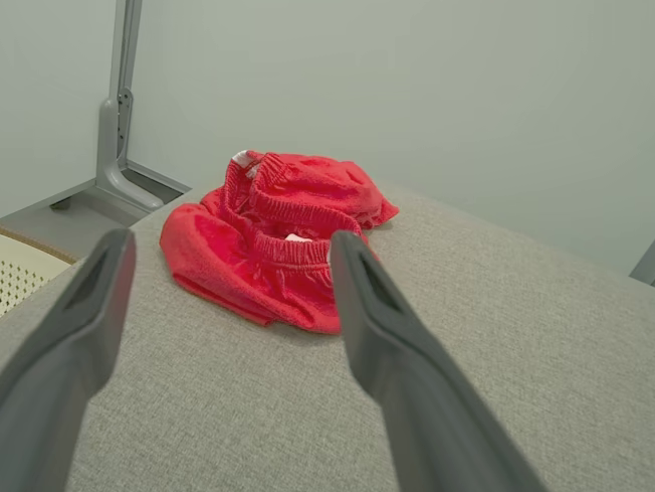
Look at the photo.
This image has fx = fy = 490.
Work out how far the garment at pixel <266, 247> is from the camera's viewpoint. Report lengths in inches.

12.2 inches

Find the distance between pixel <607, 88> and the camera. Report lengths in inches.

29.8 inches

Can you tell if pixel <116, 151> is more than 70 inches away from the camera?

no

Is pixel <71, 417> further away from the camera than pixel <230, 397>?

no

